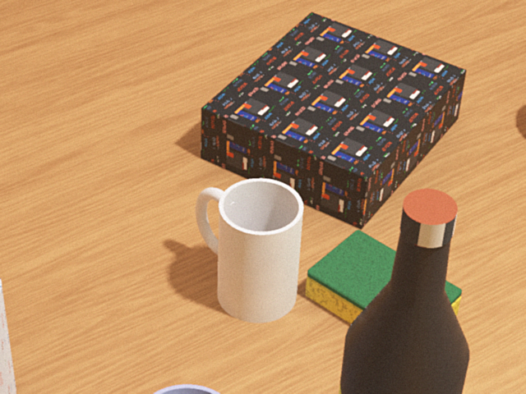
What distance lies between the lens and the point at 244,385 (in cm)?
98.8

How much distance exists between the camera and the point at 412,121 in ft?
3.766

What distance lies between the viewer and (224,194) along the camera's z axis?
1.006 meters

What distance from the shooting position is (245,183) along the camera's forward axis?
1.018 m

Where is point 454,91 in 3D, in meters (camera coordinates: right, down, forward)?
(0.181, -0.100, 1.207)

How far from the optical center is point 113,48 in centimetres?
132.2

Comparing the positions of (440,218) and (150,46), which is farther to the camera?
(150,46)

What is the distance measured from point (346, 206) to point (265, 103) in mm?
125

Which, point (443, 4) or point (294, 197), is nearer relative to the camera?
point (294, 197)

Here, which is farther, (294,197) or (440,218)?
(294,197)

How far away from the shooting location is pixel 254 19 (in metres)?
1.373

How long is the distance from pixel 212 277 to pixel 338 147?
0.526ft

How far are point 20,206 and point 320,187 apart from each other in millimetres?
267

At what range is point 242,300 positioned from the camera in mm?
1024

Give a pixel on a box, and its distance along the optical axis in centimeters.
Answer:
(333, 116), 114.9 centimeters

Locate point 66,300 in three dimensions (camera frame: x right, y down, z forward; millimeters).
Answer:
(-161, 85, 1050)

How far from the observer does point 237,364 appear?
100.4 centimetres

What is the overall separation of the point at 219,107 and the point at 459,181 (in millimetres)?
233
